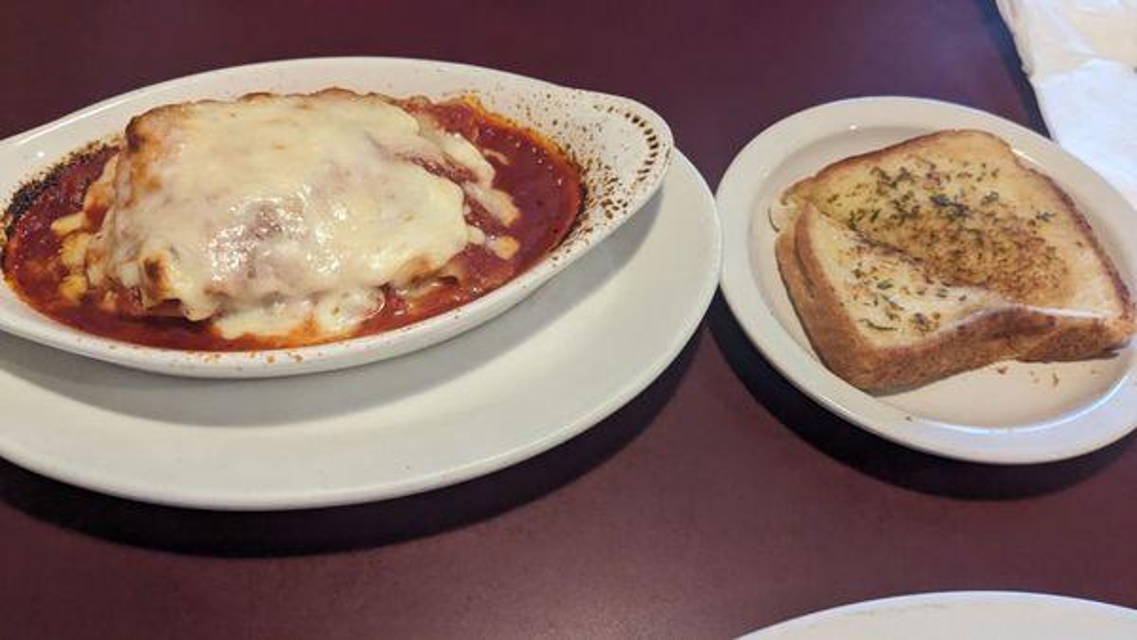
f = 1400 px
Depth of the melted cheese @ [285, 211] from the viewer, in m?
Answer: Estimated at 0.421 meters.
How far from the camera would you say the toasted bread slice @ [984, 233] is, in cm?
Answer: Somewhere near 51.2 centimeters.
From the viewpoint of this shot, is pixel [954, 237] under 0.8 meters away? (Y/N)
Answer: Y
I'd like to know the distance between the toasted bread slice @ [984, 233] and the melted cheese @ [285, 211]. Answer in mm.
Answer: Roughly 255 millimeters.
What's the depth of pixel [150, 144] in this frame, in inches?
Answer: Pixel [150, 144] sits about 16.9 inches away.
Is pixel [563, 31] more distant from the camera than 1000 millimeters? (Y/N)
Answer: N
